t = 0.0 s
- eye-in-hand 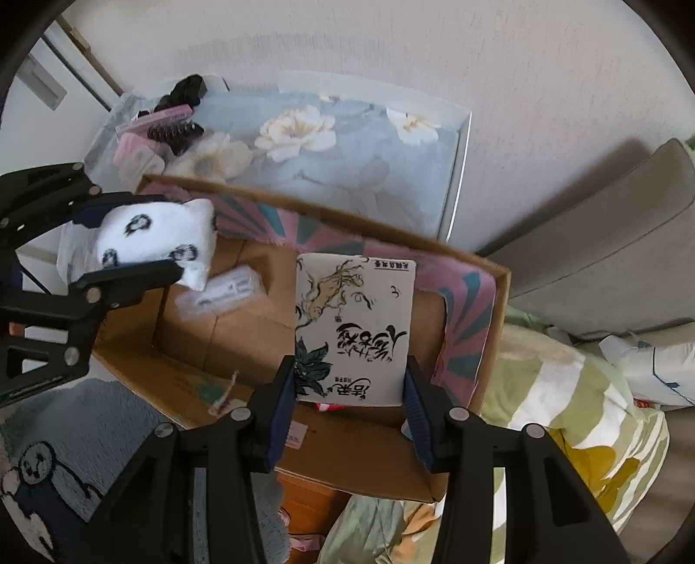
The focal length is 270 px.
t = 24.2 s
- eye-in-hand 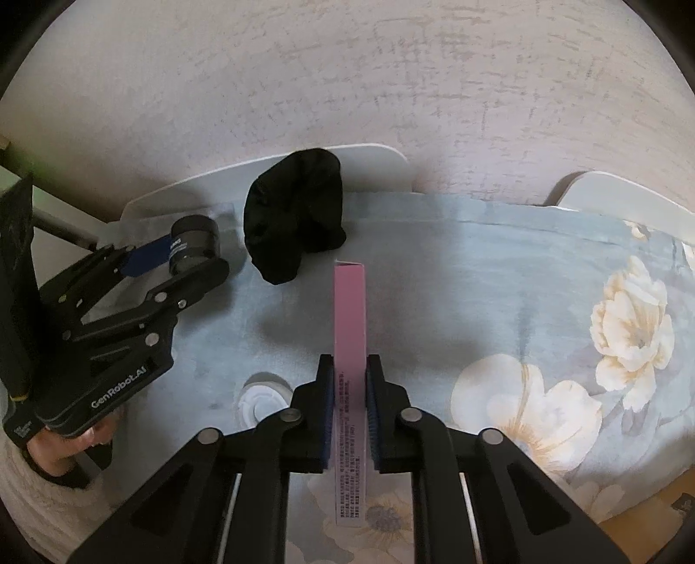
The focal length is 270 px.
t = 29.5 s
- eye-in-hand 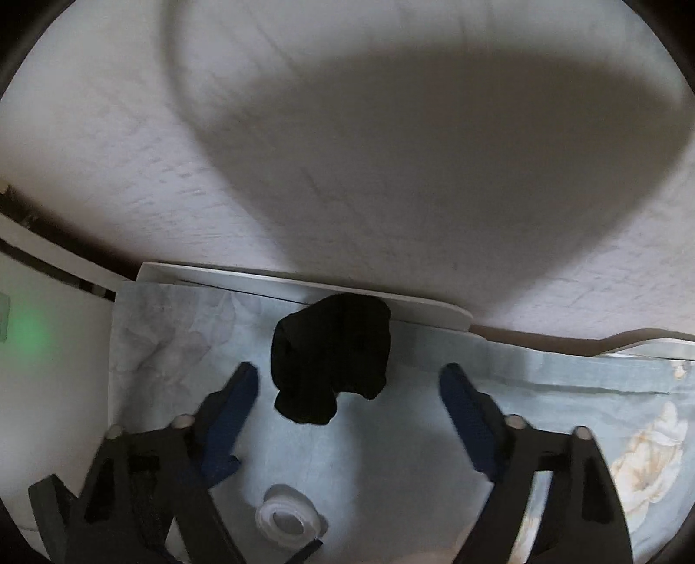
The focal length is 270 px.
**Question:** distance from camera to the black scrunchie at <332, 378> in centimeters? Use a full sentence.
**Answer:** The black scrunchie at <332, 378> is at a depth of 12.4 centimetres.

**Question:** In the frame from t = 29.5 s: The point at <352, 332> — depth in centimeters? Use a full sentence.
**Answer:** The estimated depth of the point at <352, 332> from the camera is 12.5 centimetres.

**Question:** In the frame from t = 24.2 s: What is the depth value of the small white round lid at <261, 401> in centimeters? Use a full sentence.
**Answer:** The estimated depth of the small white round lid at <261, 401> from the camera is 14.7 centimetres.

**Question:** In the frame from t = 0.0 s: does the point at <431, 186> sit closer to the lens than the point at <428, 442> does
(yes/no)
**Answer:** No

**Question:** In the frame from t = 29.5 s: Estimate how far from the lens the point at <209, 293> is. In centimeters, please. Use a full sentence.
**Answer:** The camera sees the point at <209, 293> at a depth of 21.8 centimetres.

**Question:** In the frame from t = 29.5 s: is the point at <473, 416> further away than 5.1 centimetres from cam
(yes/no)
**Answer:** Yes

